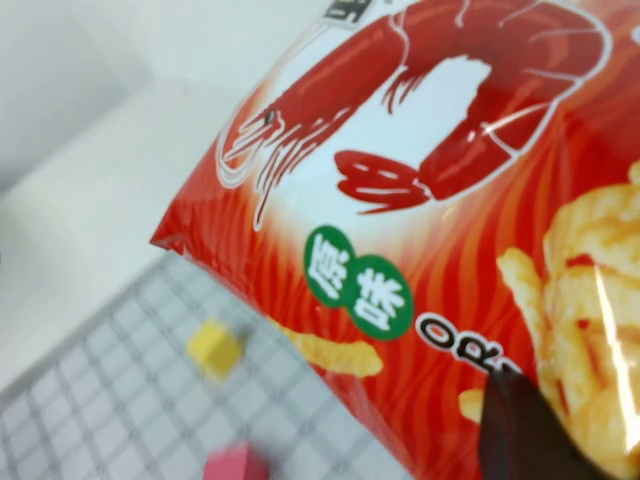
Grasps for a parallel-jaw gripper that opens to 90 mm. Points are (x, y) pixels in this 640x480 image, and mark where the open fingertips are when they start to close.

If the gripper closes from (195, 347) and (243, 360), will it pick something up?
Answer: Yes

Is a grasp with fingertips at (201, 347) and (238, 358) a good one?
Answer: Yes

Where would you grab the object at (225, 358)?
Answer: [[196, 387], [240, 320]]

